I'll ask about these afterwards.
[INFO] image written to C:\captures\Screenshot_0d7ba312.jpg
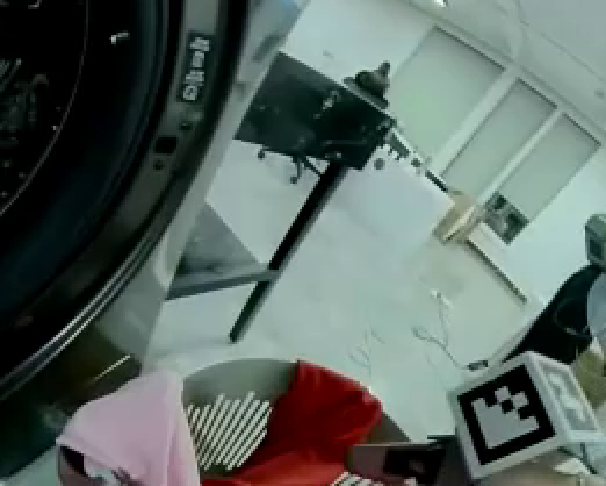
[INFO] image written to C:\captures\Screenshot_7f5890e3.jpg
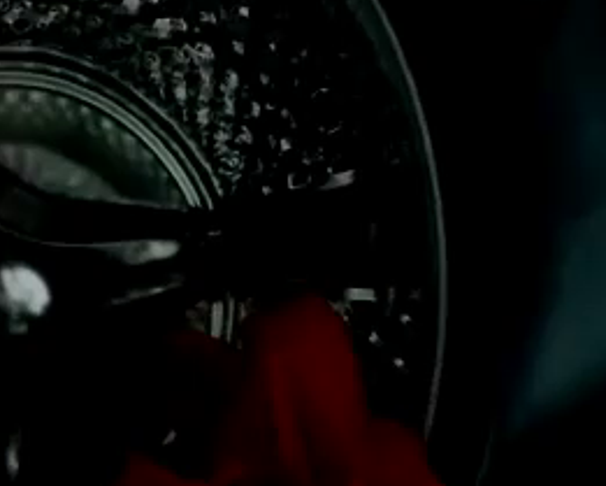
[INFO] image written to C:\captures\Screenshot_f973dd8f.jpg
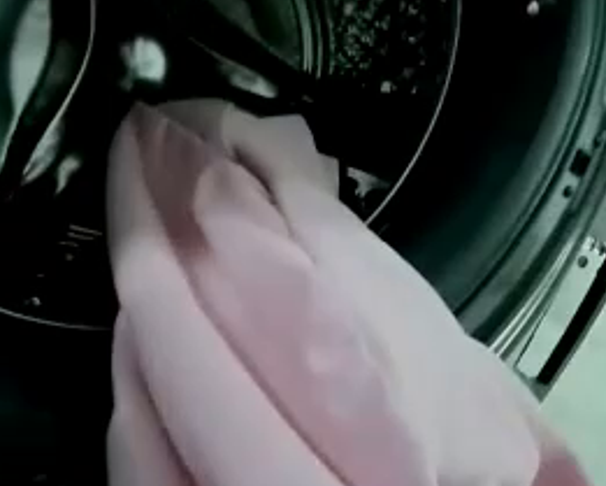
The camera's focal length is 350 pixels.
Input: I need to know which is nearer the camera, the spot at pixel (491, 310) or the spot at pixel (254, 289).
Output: the spot at pixel (254, 289)
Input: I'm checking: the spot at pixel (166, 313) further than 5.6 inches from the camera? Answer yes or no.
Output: no
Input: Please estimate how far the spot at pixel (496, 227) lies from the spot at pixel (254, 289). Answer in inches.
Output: approximately 5.5 inches
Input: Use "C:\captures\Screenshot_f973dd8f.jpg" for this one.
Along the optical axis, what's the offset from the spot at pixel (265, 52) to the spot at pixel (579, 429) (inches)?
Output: approximately 19.4 inches
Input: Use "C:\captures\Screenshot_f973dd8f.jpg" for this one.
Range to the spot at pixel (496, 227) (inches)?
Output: approximately 7.1 inches
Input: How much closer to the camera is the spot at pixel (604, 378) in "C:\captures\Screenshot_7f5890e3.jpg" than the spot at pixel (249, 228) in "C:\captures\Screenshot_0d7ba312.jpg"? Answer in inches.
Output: 71.7 inches
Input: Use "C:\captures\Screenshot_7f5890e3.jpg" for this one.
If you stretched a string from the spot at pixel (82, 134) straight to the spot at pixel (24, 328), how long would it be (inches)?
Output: approximately 9.1 inches
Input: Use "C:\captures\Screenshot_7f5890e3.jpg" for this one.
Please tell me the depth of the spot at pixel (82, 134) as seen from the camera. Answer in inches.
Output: approximately 15.8 inches
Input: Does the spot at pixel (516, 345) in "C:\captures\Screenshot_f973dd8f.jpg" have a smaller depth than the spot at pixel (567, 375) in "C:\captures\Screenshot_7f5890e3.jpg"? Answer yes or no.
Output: no
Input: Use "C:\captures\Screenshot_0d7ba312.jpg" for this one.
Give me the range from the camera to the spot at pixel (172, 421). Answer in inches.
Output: approximately 10.4 inches
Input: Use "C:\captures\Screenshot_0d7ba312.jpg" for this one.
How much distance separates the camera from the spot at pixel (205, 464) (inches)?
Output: approximately 17.3 inches
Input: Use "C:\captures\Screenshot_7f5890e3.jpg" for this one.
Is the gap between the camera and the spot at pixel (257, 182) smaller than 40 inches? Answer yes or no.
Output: yes
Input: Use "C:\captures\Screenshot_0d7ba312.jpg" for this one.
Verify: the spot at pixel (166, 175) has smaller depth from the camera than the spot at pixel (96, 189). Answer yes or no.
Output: no
